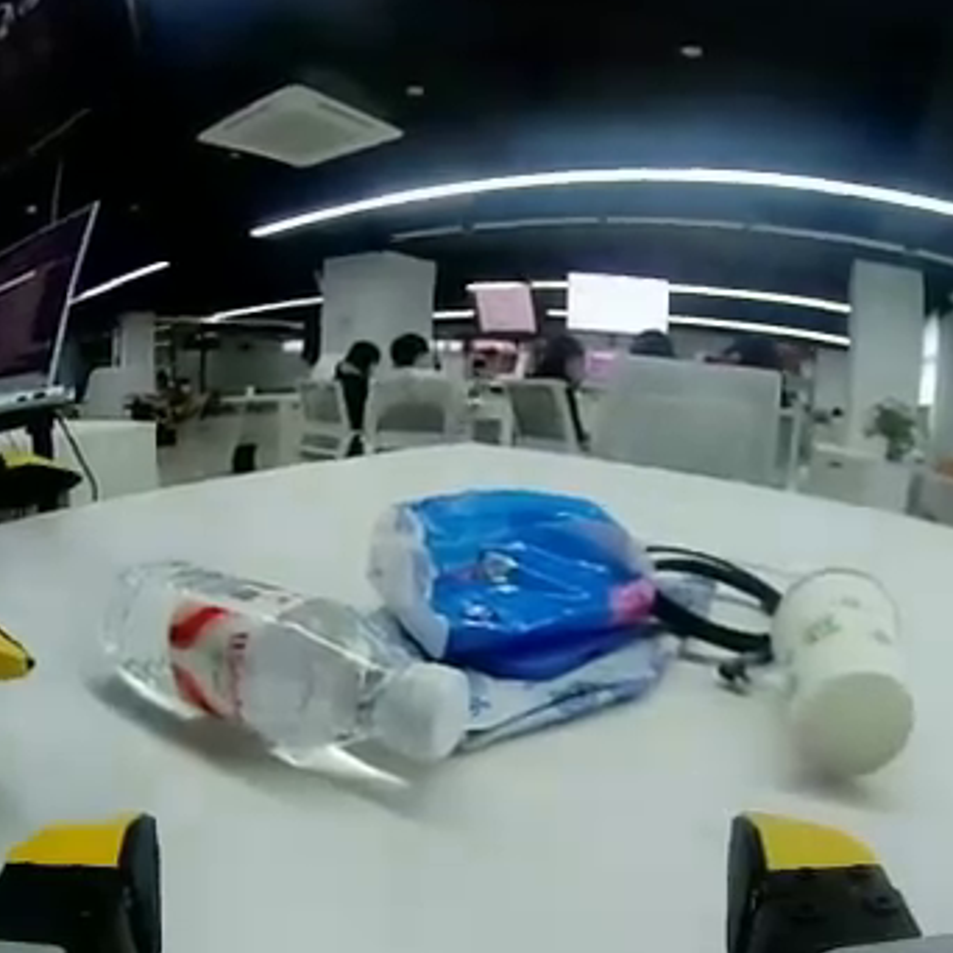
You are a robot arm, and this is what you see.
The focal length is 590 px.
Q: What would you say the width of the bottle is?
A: approx. 0.056 metres
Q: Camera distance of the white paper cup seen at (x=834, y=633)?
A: approx. 0.203 metres
